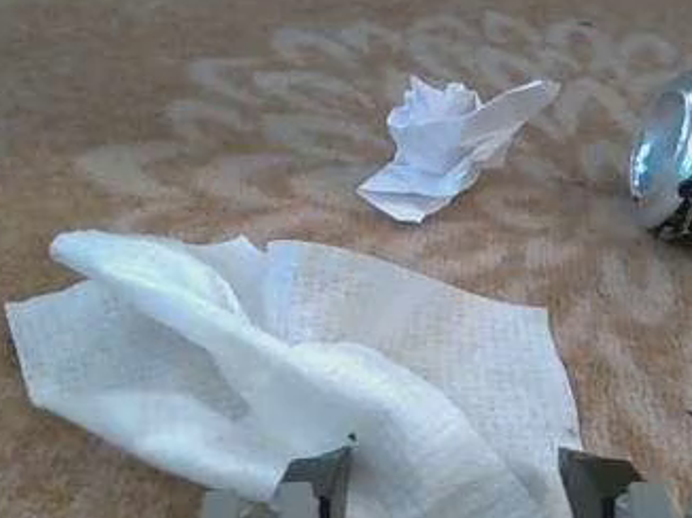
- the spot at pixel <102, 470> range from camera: 9.3 inches
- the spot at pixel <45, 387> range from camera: 10.1 inches
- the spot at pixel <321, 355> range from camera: 8.9 inches
